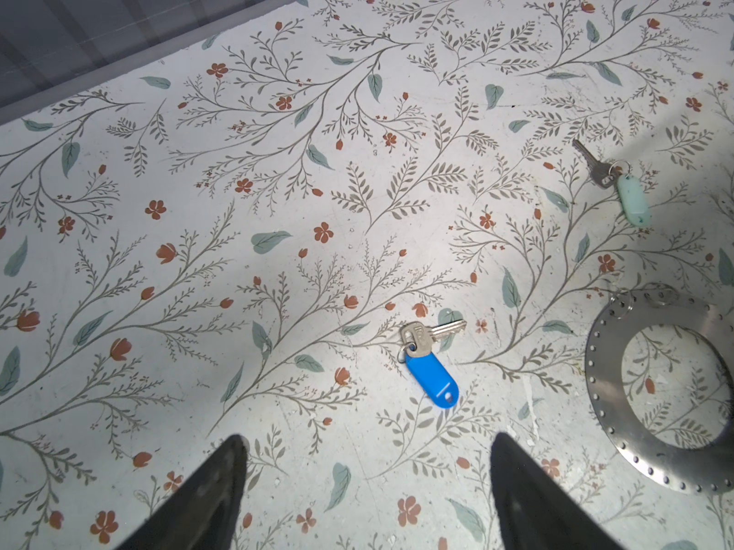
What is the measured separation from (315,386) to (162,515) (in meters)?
0.166

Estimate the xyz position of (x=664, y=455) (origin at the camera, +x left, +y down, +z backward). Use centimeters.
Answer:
(-21.7, 12.3, -22.5)

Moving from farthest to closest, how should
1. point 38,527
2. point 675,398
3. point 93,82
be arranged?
point 93,82
point 675,398
point 38,527

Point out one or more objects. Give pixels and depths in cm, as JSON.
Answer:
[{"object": "mint-tagged key", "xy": [634, 203], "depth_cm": 27.9}, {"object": "blue-tagged key", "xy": [426, 369], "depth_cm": 23.1}]

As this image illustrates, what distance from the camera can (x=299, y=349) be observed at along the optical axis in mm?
235

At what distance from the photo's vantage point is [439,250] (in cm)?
26.2

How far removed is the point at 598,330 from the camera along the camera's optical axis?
249 millimetres

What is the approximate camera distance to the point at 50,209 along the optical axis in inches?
10.12

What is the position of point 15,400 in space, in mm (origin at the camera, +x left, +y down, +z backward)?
(248, 83, -217)

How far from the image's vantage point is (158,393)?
0.222 meters

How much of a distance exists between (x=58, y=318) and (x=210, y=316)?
113mm

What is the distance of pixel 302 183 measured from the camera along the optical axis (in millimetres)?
274

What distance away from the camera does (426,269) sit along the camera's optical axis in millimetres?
257

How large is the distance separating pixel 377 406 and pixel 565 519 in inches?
6.76

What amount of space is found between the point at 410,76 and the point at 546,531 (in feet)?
1.128

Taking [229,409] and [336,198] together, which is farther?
[336,198]

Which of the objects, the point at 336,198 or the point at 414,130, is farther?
the point at 414,130

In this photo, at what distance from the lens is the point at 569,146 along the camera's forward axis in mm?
298
